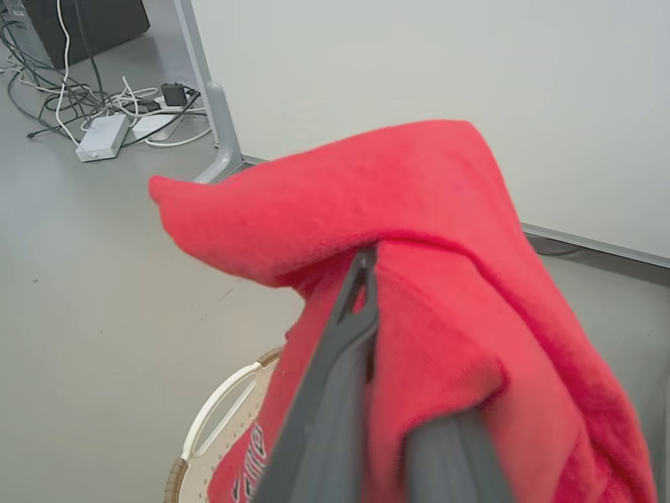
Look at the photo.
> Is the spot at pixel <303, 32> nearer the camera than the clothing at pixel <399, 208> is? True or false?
False
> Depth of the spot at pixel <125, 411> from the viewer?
62.7 cm
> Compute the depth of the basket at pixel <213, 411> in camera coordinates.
45.6 cm
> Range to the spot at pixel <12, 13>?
148.2 cm
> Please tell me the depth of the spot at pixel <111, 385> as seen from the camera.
66.0 cm
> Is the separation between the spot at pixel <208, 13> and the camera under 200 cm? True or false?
True
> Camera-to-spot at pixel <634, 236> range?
62.3 cm
